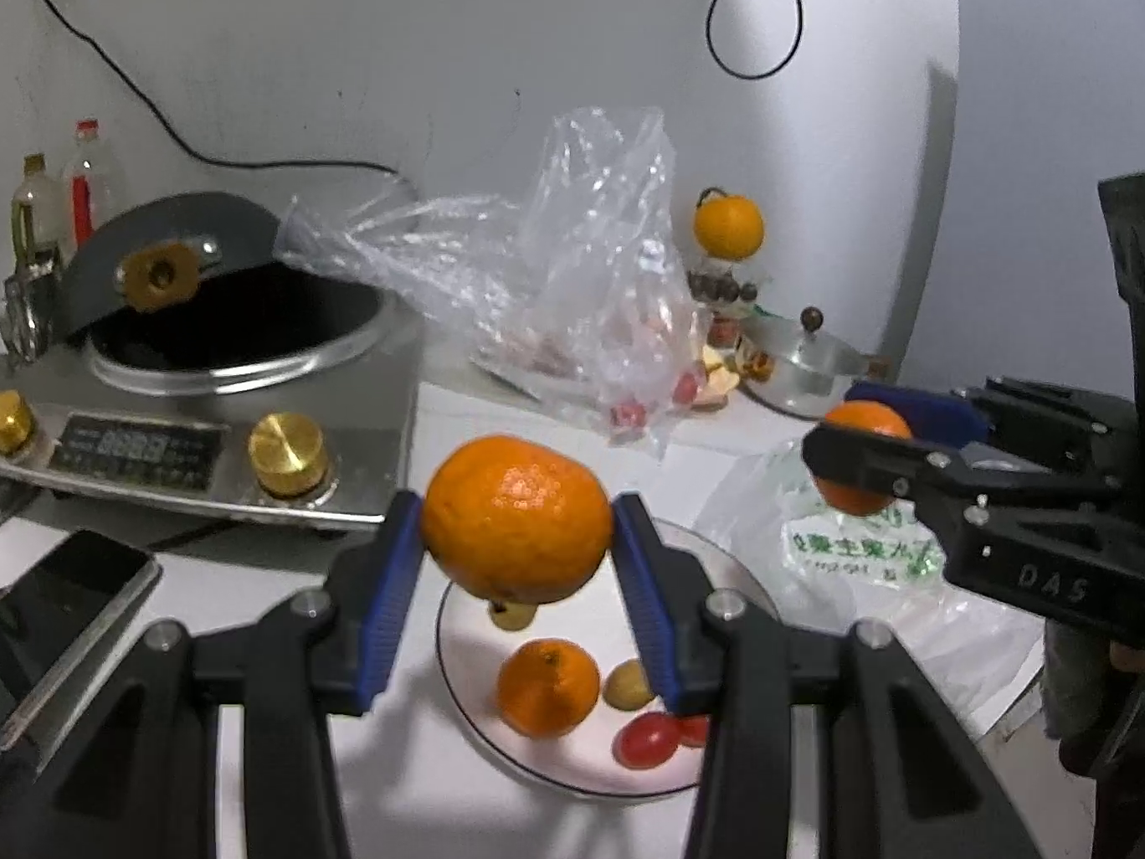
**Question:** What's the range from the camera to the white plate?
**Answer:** 8.6 in

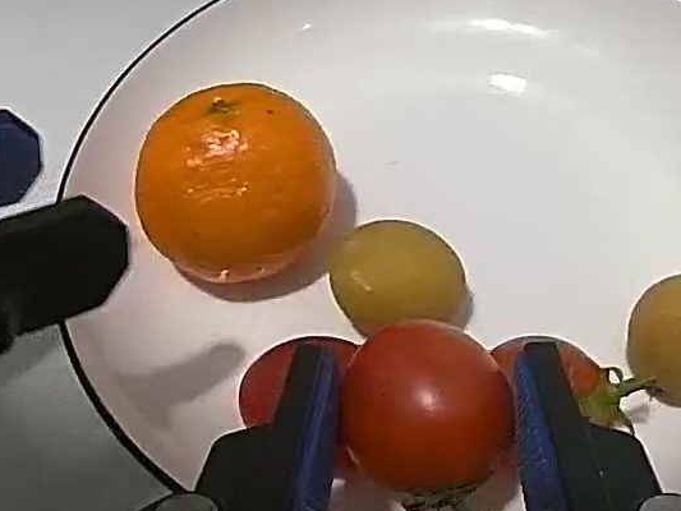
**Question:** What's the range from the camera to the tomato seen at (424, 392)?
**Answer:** 4.3 in

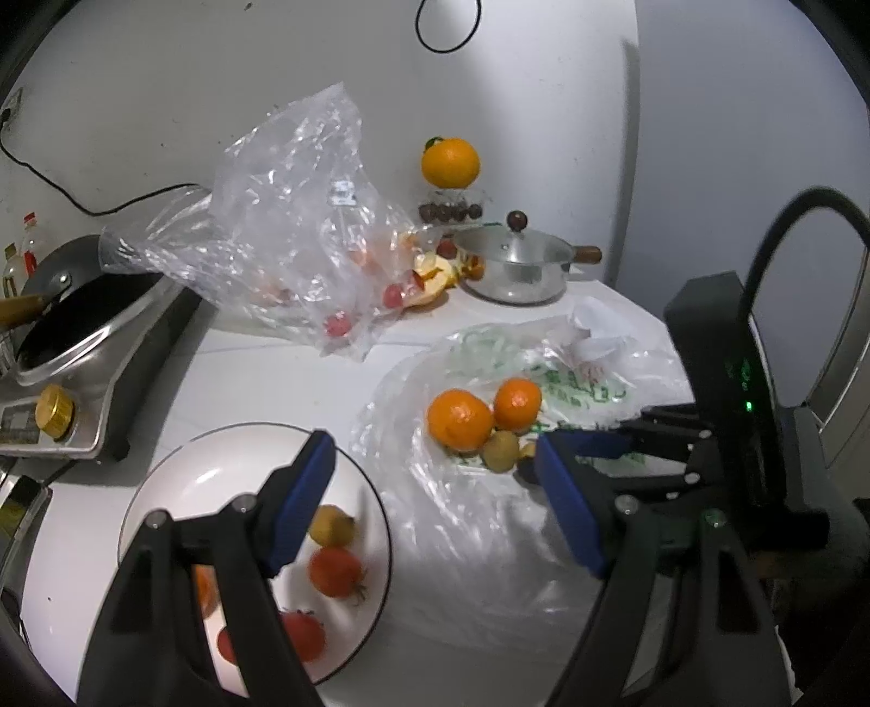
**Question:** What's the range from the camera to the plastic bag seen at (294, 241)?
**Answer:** 11.5 in

